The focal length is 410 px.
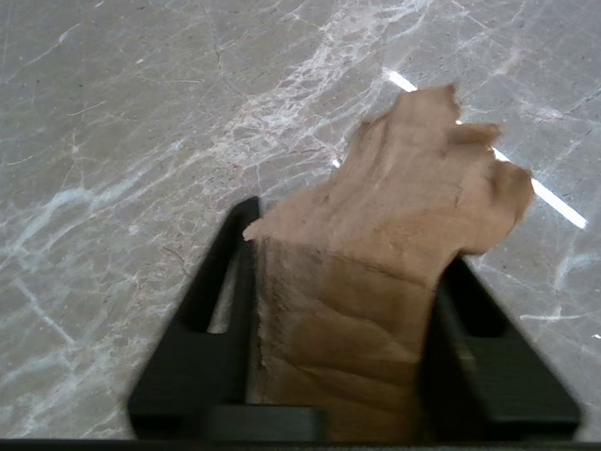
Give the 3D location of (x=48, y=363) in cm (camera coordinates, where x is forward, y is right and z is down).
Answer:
(11.1, -7.1, 3.9)

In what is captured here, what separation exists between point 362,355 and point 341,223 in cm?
3.1

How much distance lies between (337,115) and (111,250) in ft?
0.281

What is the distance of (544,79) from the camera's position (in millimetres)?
138

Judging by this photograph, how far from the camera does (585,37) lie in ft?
0.473

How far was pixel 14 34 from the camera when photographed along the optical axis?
167mm

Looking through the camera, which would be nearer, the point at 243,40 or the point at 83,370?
the point at 83,370

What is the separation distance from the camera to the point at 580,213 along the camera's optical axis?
0.388ft

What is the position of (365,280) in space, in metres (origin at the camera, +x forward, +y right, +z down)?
(0.089, 0.014, 0.012)

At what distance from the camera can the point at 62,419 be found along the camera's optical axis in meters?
0.105

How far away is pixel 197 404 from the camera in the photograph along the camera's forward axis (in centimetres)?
6.7

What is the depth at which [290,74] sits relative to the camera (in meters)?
0.147

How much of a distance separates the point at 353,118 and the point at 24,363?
0.409 feet

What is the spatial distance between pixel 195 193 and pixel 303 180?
0.115 feet

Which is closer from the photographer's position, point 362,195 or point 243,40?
point 362,195

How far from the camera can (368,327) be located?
0.297 feet
